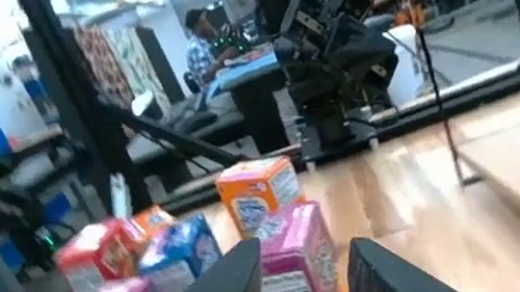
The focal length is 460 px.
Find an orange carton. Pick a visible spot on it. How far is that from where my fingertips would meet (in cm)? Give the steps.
Where the fingertips would meet: pixel (303, 257), depth ~ 10.9 cm
Orange carton: pixel (256, 184), depth ~ 42.9 cm
Ahead = object depth - fingertip depth = 42.9 - 10.9 = 32.0 cm
Right of the fingertips ~ -1.3 cm
Down from the fingertips ~ -1.4 cm
Straight-line distance = sqrt(ahead**2 + right**2 + down**2) = sqrt(32.0**2 + (-1.3)**2 + (-1.4)**2) = 32.1 cm
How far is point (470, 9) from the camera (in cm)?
425.9
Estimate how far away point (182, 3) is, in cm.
414.5
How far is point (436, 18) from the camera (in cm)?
433.2
